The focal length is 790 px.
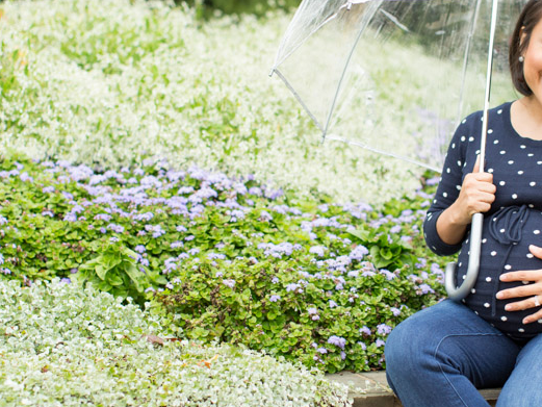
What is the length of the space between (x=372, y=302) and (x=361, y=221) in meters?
0.76

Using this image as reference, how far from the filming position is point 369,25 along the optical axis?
105 inches

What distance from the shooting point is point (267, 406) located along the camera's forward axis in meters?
2.03

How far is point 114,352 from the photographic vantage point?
7.33 feet

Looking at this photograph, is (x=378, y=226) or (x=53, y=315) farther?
(x=378, y=226)

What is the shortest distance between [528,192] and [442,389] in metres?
0.59

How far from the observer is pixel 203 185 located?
333 centimetres

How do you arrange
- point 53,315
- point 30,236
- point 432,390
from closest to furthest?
point 432,390
point 53,315
point 30,236

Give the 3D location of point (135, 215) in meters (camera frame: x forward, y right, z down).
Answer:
(3.01, -0.50, 0.05)

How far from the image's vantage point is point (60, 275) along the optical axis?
9.37 ft

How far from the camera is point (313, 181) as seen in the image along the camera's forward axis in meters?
3.66

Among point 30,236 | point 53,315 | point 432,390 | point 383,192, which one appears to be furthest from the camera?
point 383,192

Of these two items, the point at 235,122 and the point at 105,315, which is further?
the point at 235,122

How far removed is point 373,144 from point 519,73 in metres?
0.70

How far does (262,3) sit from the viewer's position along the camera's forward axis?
7.63m

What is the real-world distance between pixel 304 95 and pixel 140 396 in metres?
1.21

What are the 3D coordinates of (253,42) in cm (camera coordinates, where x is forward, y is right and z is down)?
(571, -12, -116)

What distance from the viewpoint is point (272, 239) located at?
2.98m

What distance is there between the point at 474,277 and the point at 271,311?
2.31 feet

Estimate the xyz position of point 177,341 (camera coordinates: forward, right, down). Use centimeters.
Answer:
(233, -27, 40)

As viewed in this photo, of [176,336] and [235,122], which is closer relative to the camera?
[176,336]

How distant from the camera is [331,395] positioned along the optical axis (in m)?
2.12

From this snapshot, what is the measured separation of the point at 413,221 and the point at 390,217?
126 mm
